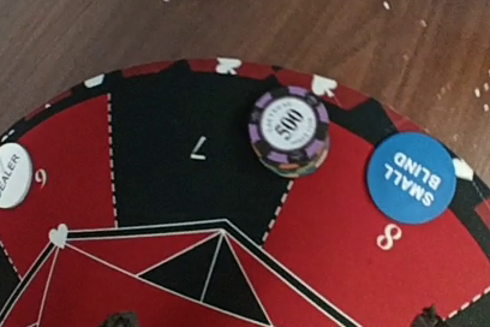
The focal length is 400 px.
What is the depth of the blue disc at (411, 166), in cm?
21.3
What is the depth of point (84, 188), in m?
0.236
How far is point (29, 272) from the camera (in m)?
0.225
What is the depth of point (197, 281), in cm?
20.8
